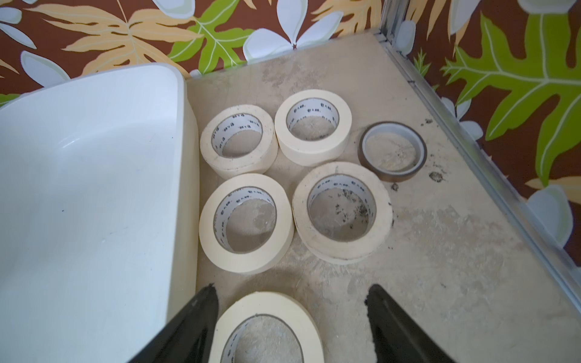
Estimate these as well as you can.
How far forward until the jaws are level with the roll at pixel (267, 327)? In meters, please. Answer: 0.076 m
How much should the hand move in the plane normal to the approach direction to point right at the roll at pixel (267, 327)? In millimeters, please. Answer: 26 mm left; 154 mm down
